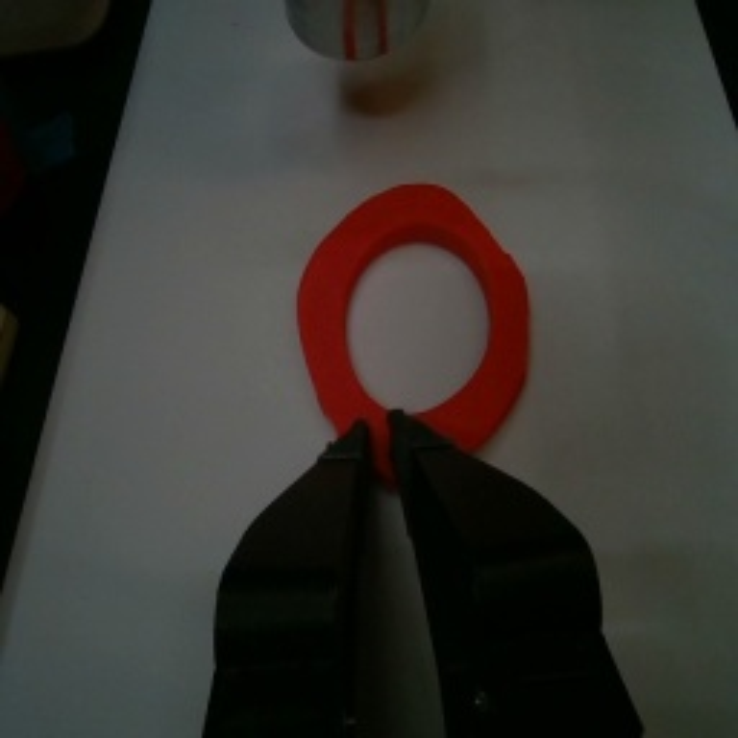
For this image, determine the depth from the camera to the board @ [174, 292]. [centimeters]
~17.0 centimetres

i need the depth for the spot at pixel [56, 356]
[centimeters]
~16.6 centimetres

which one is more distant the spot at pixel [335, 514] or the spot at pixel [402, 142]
the spot at pixel [402, 142]

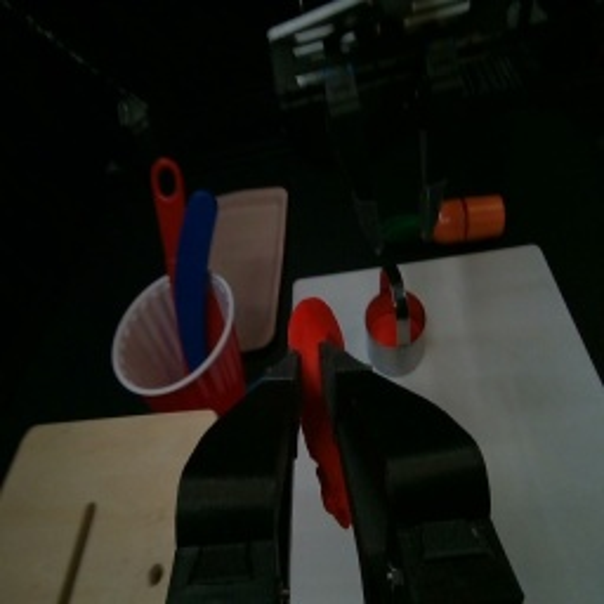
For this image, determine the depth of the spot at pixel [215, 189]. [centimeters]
~58.6 centimetres

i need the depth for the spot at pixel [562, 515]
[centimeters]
~26.6 centimetres

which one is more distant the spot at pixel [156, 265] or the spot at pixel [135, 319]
the spot at pixel [156, 265]

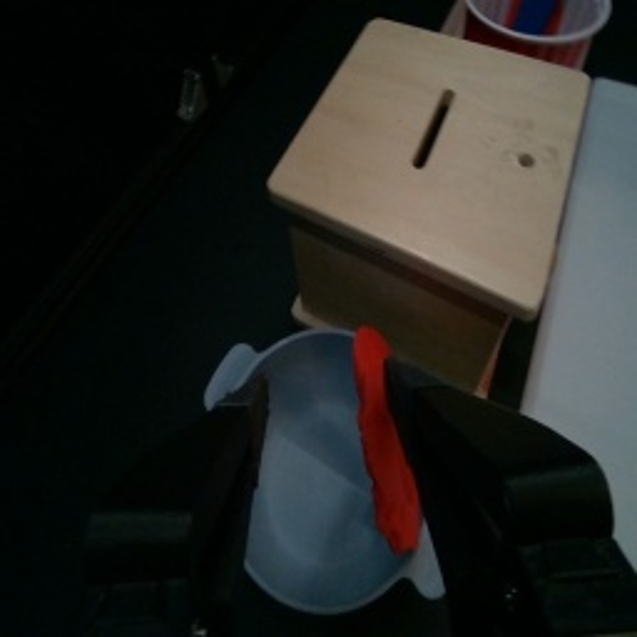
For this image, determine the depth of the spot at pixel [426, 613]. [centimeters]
~22.8 centimetres

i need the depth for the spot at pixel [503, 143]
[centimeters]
~22.6 centimetres

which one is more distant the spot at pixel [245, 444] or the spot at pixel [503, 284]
the spot at pixel [503, 284]

